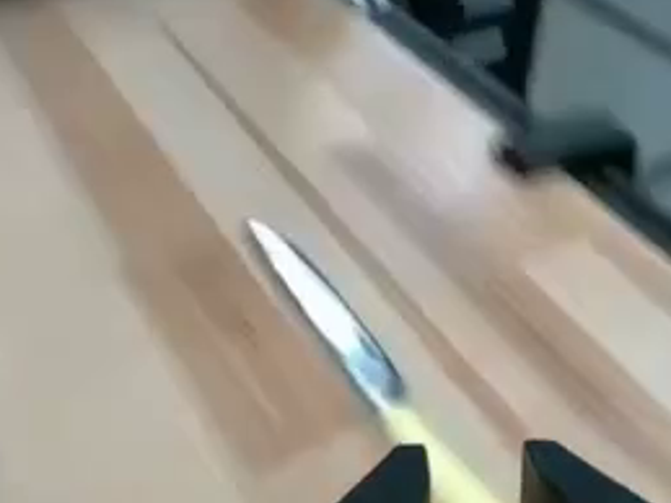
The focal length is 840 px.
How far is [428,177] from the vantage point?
35.9 centimetres

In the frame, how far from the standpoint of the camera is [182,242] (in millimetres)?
331

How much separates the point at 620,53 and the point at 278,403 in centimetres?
221.7

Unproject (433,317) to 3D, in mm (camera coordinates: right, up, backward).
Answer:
(35, -23, -294)

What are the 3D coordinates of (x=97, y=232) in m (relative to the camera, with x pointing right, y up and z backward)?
(-0.092, 0.007, -0.338)

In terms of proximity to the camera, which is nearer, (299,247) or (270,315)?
(270,315)

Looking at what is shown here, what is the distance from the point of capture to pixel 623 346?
28.0 centimetres

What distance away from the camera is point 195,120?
40.1 cm

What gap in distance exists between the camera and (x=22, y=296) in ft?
1.015

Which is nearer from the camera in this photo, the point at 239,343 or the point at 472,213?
the point at 239,343

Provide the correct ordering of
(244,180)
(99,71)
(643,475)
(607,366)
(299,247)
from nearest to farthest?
(643,475) → (607,366) → (299,247) → (244,180) → (99,71)

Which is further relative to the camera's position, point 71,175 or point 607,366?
point 71,175

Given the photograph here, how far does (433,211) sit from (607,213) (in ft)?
0.232

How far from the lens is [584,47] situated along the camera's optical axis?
228.7 cm

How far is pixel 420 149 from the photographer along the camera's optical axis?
0.377 m

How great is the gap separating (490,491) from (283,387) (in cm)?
7.6

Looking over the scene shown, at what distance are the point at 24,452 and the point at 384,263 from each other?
0.459ft

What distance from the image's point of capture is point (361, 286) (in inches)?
12.10

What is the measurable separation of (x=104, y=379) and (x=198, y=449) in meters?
0.044

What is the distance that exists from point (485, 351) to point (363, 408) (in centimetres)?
4.8

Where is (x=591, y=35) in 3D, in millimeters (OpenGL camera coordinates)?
(716, 599, -2342)

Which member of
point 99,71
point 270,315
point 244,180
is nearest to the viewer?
point 270,315

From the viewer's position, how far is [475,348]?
0.281 metres
